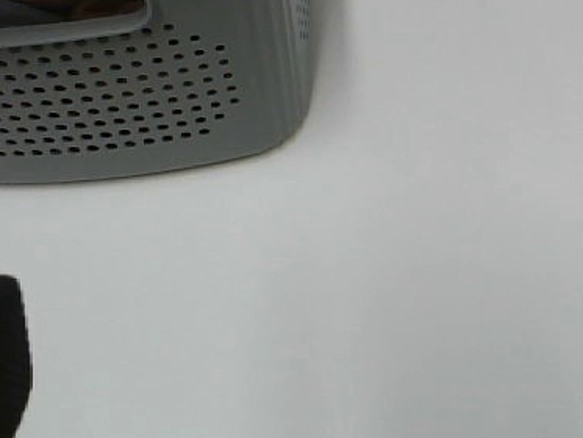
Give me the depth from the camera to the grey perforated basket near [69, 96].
391 millimetres
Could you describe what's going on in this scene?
Part of a grey plastic basket with rows of small holes sits at the upper left on a plain, pale surface, with something dark and brownish just visible inside it. A black shape pokes in at the lower left edge, and the rest of the surface is empty.
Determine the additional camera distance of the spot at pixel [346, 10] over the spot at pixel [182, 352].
124 millimetres
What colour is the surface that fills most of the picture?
White, slightly greyish
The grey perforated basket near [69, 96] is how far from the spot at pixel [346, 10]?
214 millimetres
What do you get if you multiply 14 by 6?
Multiplying 14 by 6 gives 84.
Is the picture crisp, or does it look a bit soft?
It looks a bit soft and grainy, though the holes in the basket are still easy to make out.
